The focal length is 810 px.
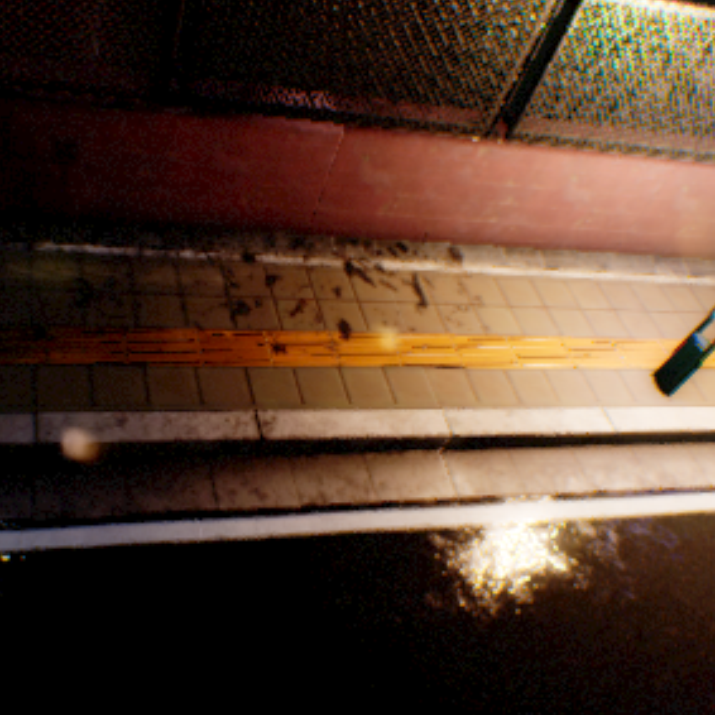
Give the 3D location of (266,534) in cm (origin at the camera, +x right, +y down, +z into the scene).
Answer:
(-57, 109, 490)

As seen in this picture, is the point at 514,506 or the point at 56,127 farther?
the point at 514,506

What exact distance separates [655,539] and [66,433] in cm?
412

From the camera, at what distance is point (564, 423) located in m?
6.15

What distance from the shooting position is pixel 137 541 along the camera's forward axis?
4566mm

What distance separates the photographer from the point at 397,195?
6.54 m

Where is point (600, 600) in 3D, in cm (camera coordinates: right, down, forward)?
(155, 158, 545)

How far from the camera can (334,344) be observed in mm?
5895

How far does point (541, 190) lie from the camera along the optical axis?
22.8ft

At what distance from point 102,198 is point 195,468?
2155 mm

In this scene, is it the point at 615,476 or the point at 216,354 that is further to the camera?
the point at 615,476

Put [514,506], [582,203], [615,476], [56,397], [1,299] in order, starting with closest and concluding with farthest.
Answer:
[56,397] → [1,299] → [514,506] → [615,476] → [582,203]

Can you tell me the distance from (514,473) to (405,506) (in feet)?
3.12

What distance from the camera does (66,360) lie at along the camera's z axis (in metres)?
4.98

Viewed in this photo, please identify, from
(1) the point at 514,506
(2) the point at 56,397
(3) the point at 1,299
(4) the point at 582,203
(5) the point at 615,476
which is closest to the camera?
(2) the point at 56,397

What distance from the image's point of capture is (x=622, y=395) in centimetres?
659

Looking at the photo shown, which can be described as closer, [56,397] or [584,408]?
[56,397]

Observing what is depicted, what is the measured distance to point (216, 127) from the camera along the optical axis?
5560 millimetres

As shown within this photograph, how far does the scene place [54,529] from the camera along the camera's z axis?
4.43 meters

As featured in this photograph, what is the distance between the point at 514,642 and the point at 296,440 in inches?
71.0

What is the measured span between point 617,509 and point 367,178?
10.0 ft

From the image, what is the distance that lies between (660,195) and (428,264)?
7.07ft

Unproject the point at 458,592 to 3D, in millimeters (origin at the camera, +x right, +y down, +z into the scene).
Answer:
(610, 1466, 5107)
